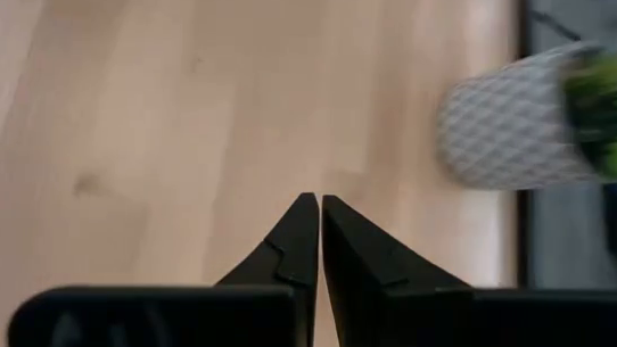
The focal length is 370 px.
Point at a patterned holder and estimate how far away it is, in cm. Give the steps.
Position in the image: (506, 138)
Opposite edges: (515, 63), (517, 189)
Apparent size = √((517 - 515)² + (189 - 63)²) = 126 px
Real size ≈ 12.4 cm
Depth = focal length · real size / apparent size = 370 · 12.4 / 126 = 36.4 cm
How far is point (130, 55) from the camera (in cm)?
26.7
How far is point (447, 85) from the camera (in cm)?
43.3
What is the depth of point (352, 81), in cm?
36.4
